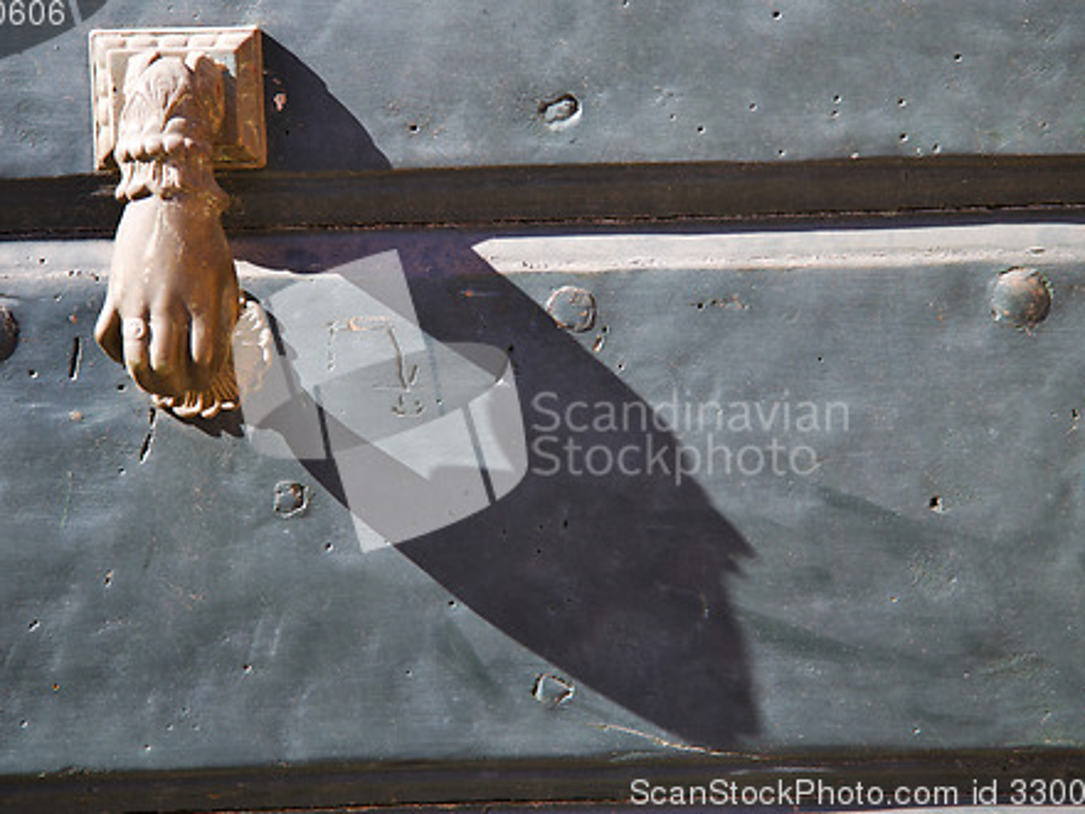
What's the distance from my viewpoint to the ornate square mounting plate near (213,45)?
21.5 in.
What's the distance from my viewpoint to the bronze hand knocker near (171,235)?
19.5 in.
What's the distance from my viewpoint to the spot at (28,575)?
22.4 in.
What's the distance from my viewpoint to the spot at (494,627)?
22.5 in.
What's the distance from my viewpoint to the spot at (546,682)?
22.5 in.
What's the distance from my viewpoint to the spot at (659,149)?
22.1 in.
